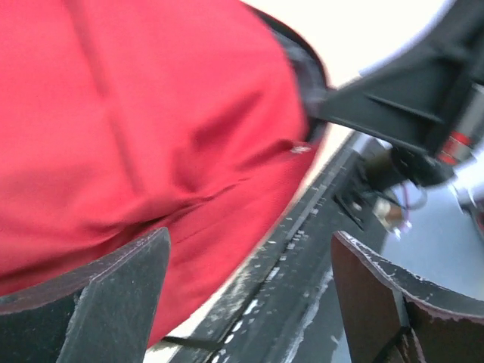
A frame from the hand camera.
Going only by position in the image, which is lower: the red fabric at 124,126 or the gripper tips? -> The gripper tips
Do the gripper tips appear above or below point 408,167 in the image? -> Below
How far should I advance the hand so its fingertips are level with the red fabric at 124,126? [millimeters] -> 82 millimeters
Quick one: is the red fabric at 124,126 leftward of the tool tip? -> Yes
